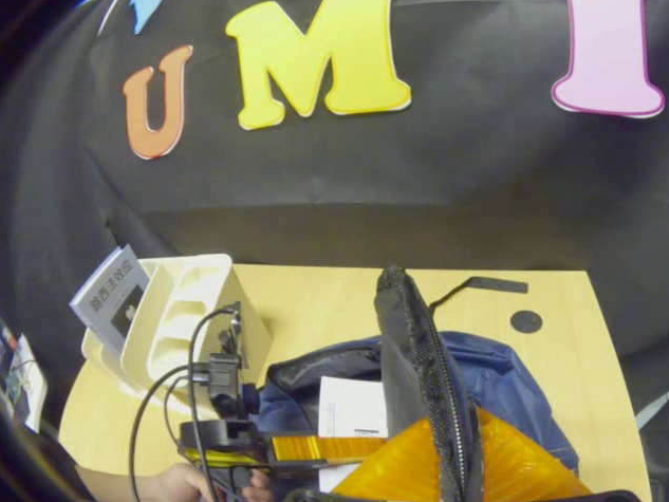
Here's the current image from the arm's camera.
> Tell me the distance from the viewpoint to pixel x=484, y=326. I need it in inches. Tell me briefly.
20.4in.
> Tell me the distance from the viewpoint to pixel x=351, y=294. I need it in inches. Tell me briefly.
27.2in.
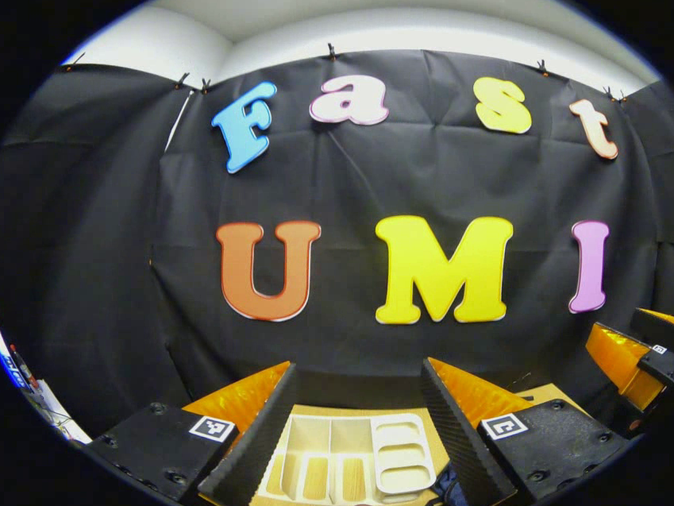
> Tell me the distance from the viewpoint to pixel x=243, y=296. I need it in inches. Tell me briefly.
25.5in.
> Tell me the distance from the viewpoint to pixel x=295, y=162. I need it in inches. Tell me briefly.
24.7in.
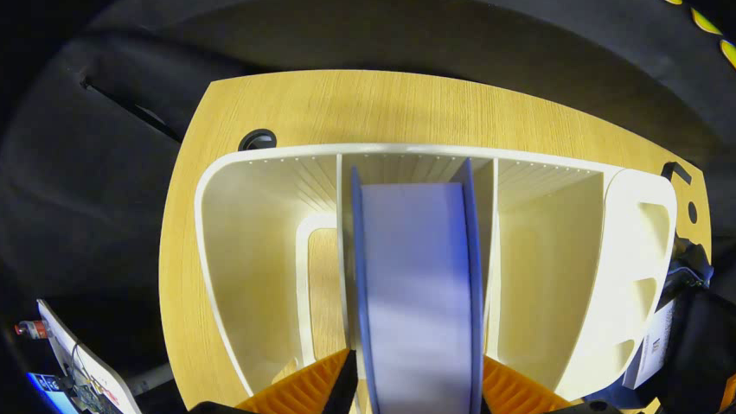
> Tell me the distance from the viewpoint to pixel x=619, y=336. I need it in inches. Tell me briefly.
5.1in.
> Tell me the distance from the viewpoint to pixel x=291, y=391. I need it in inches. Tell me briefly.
3.6in.
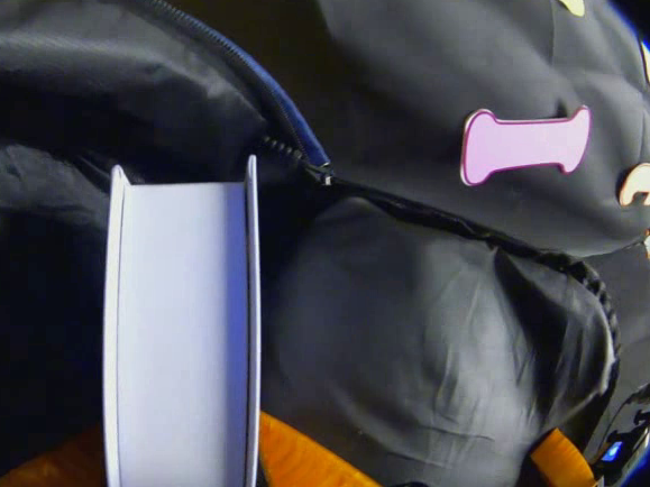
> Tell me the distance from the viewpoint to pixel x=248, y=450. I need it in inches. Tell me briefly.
3.4in.
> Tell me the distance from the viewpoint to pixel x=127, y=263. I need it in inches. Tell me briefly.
3.6in.
